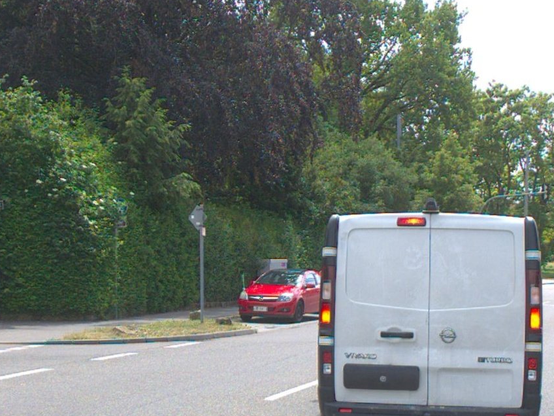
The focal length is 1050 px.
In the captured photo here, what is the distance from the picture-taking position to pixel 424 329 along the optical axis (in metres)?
8.31

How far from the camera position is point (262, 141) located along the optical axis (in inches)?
1376

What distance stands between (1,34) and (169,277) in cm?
940

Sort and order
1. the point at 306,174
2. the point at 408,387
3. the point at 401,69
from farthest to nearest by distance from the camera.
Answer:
the point at 401,69
the point at 306,174
the point at 408,387

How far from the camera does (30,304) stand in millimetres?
26096

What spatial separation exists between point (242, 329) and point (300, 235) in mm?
16730

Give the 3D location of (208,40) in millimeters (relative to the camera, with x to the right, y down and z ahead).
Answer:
(-2300, -5343, 35689)

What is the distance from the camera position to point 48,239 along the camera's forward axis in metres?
26.3

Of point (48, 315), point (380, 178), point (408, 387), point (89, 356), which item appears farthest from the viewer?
point (380, 178)

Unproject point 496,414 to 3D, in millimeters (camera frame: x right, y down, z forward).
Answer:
(1705, 1524, 8132)

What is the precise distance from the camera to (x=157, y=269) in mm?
29793

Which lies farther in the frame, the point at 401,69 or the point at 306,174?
the point at 401,69

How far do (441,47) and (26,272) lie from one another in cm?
3632

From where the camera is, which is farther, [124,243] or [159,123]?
[159,123]

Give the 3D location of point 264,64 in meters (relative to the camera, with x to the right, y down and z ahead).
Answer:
(-0.40, -4.22, 32.88)

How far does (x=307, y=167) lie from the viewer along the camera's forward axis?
152 feet

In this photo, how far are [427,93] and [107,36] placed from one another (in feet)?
105

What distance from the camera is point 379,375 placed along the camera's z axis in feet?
27.5

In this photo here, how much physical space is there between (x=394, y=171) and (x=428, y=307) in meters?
40.6

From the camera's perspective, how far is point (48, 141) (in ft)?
86.2

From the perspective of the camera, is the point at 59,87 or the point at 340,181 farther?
the point at 340,181

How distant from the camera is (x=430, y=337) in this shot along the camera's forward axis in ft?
27.3

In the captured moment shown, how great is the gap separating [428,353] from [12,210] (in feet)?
63.5
